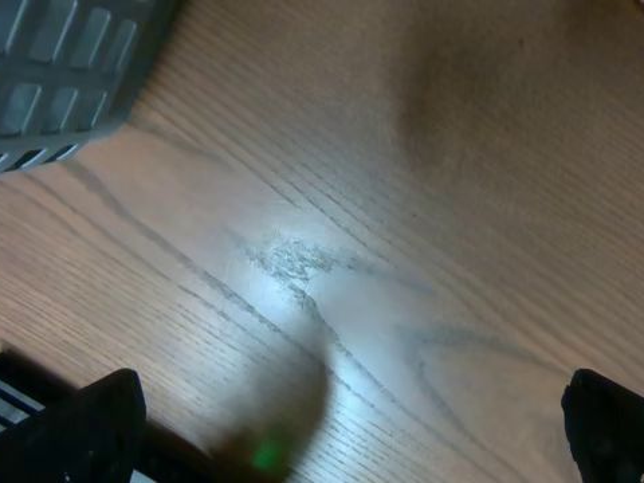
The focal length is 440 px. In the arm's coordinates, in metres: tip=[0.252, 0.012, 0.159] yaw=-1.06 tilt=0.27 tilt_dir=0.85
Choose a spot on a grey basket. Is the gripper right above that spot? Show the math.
Grey basket: pixel (34, 66)
Spot straight below the gripper: (374, 243)
Gap right in the picture ≈ -0.123 m
Gap up in the picture ≈ 0.083 m
Picture right, in the arm's axes = (cos(yaw), sin(yaw)) = (cos(-1.06), sin(-1.06)) = (0.489, -0.872)
Picture up, in the arm's axes = (-sin(yaw), cos(yaw)) = (0.872, 0.489)
Move = gap right × picture right + gap up × picture up = -0.123 × (0.489, -0.872) + 0.083 × (0.872, 0.489) = (0.012, 0.148) m
New position = tip + move = (0.252, 0.012) + (0.012, 0.148) = (0.264, 0.160) m
Distance to move = √(0.012² + 0.148²) = 0.148 m
Lined up (within 0.02 m)? 0.148 ≥ 0.02, so no
